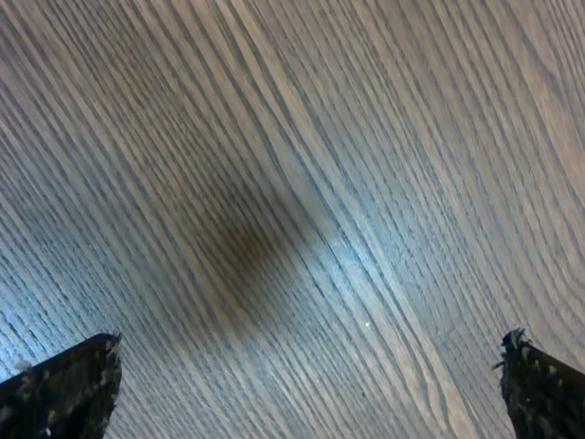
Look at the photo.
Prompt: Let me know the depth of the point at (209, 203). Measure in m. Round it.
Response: It's 0.16 m away.

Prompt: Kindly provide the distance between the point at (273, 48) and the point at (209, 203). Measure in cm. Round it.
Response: 7 cm

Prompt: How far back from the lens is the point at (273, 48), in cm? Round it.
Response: 16 cm, roughly.

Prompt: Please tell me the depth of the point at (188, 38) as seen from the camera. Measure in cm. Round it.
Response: Estimated at 16 cm.

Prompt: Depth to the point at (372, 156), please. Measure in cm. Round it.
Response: 18 cm or so.

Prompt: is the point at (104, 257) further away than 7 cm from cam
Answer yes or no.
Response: yes

